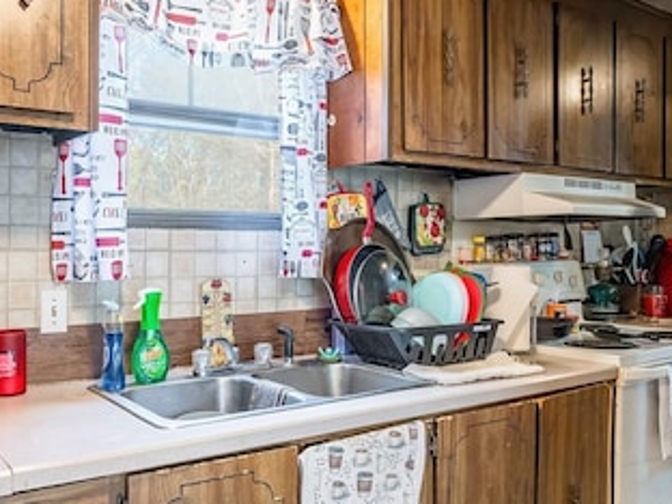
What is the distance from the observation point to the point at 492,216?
2.61m

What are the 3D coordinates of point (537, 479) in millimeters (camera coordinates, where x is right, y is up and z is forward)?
(566, -653, 1926)

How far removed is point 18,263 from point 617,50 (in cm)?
254

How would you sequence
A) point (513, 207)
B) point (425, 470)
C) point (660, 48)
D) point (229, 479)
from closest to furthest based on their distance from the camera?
point (229, 479)
point (425, 470)
point (513, 207)
point (660, 48)

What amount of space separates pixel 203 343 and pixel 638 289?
2472 mm

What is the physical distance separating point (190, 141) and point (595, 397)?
4.90 feet

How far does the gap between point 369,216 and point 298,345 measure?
20.2 inches

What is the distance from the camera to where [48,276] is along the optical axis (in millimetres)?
1703

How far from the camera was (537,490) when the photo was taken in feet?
6.32

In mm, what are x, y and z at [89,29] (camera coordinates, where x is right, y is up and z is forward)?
(-575, 514, 1521)

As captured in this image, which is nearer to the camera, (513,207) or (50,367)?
(50,367)

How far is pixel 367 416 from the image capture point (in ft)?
4.98

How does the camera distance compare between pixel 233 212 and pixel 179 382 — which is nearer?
pixel 179 382

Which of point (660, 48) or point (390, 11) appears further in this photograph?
point (660, 48)

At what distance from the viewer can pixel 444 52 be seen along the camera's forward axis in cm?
228

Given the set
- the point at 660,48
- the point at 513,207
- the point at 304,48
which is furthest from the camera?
the point at 660,48

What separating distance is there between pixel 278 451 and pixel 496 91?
1.60 metres

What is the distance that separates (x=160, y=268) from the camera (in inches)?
76.0

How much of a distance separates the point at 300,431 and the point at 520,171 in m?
1.52

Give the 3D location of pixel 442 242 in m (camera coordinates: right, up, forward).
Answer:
(0.40, 0.03, 2.64)

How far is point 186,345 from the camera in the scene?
1954 mm

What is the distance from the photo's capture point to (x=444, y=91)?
7.47 feet

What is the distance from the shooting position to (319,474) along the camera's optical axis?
4.68 feet
